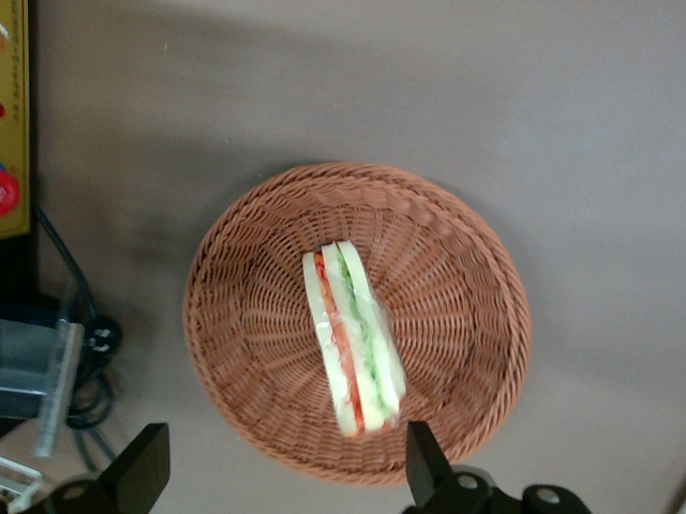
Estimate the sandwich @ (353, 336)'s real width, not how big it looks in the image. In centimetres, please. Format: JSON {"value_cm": 5.3}
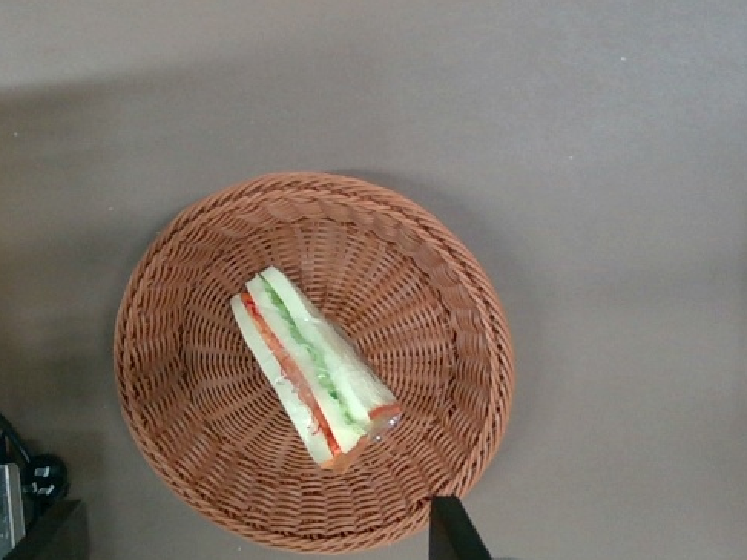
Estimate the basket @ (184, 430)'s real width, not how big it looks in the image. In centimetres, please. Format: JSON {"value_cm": 29.1}
